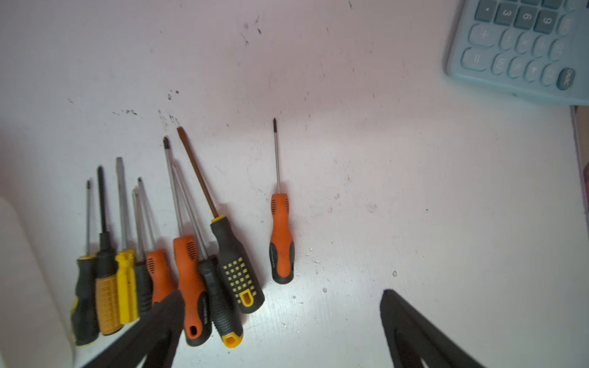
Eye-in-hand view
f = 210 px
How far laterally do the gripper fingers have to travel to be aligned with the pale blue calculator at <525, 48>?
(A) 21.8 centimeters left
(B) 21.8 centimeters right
B
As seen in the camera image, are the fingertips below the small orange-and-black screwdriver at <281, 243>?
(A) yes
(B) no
A
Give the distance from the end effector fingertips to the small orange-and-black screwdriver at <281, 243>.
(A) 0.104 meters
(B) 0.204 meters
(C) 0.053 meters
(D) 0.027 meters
A
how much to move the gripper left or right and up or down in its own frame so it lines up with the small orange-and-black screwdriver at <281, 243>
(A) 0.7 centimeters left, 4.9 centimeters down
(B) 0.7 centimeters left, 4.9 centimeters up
A
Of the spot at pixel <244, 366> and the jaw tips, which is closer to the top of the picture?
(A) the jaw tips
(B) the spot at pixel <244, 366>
A
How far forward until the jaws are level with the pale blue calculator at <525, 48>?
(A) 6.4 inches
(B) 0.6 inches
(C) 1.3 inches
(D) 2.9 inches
A
